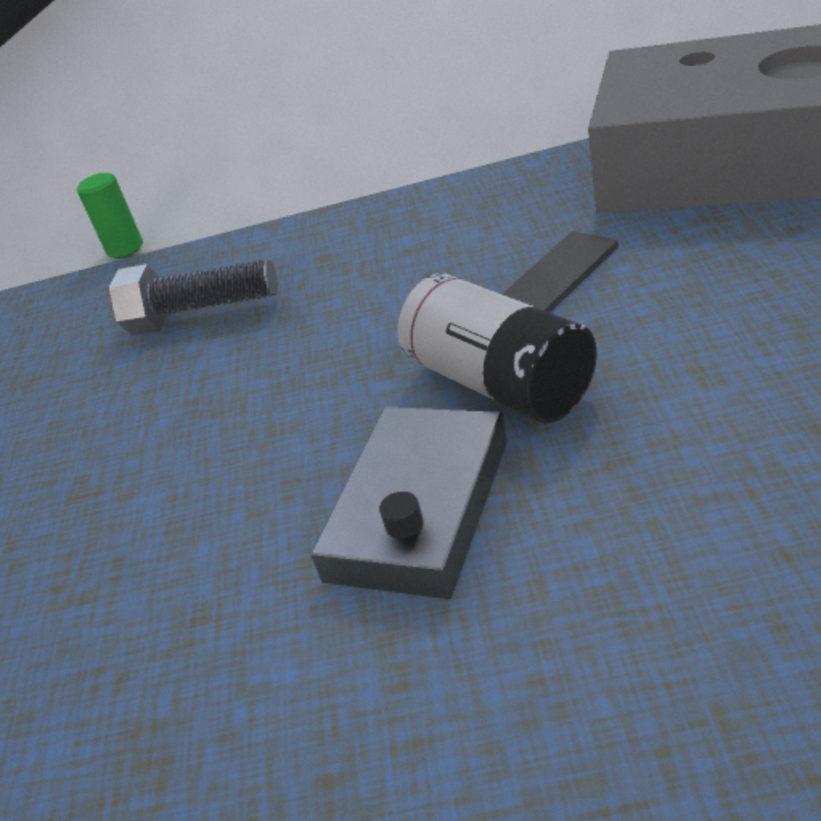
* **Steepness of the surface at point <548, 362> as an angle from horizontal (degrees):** 89
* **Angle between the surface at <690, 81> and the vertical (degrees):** 90
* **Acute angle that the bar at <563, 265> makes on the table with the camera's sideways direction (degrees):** 50
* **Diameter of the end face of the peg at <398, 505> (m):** 0.011
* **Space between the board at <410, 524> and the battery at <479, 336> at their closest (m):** 0.005
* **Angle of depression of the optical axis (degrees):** 38
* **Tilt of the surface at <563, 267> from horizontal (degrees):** 0
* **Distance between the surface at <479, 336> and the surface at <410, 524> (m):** 0.072
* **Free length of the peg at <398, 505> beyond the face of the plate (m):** 0.008
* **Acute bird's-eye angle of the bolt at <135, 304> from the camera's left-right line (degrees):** 2
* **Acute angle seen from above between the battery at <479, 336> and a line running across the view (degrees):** 47
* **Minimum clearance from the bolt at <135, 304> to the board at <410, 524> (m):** 0.105
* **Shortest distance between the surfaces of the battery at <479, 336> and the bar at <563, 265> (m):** 0.008
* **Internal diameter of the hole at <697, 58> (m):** 0.014
